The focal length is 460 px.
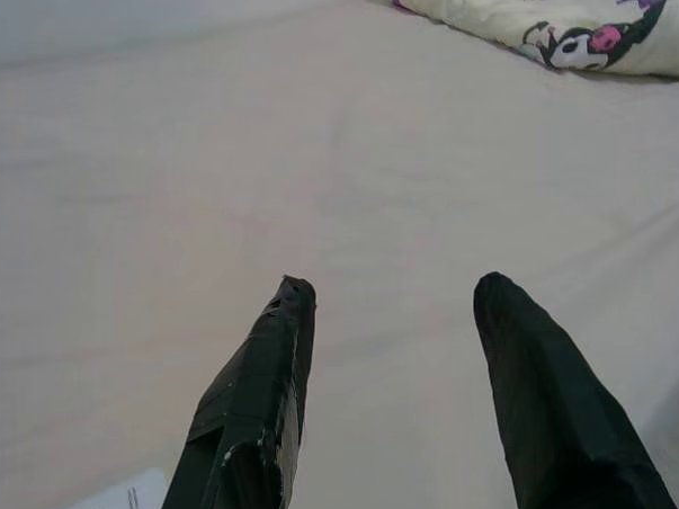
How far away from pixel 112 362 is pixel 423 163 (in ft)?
1.20

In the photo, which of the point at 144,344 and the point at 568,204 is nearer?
the point at 144,344

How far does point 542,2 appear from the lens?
2.621 feet

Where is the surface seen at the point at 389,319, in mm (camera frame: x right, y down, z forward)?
(39, 51, 362)

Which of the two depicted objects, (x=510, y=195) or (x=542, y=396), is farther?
(x=510, y=195)

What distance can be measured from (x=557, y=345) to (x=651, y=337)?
35.8 centimetres

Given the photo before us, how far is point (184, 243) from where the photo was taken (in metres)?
0.42

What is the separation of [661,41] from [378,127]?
1.491 ft

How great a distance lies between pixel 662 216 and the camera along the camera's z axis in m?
0.47

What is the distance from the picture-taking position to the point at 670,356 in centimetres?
35.0

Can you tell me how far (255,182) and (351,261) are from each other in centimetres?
15.2

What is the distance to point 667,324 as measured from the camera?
37.0 cm

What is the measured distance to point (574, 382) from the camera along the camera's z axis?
6.9 centimetres

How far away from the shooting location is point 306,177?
496 mm

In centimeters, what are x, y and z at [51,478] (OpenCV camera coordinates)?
(-17.2, 13.3, 27.8)

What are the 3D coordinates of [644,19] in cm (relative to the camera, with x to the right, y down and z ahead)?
(44.3, -34.1, 65.4)

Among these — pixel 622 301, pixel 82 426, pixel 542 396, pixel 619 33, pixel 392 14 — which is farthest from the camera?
pixel 392 14

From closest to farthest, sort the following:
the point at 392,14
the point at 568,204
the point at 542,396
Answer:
the point at 542,396 → the point at 568,204 → the point at 392,14

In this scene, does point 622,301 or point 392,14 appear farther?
point 392,14

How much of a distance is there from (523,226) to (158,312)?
341 mm

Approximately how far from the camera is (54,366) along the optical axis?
1.084 ft

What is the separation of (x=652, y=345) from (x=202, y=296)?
0.36 m

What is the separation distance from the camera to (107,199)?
1.527 feet
